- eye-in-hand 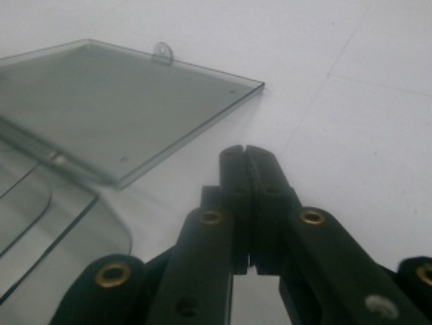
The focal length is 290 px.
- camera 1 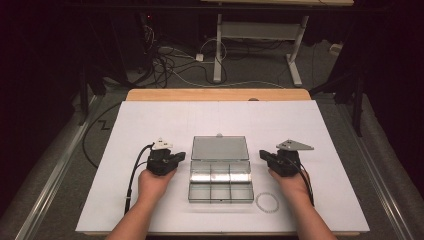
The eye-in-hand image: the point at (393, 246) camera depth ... 121 mm.
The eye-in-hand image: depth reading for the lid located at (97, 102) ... 212 mm.
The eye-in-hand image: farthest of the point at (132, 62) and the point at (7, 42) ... The point at (7, 42).
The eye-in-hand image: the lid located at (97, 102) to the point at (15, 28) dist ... 197 mm.
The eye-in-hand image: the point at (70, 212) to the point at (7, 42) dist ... 245 mm.
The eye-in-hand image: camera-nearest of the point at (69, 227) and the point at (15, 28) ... The point at (69, 227).
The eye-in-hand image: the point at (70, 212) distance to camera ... 156 mm.
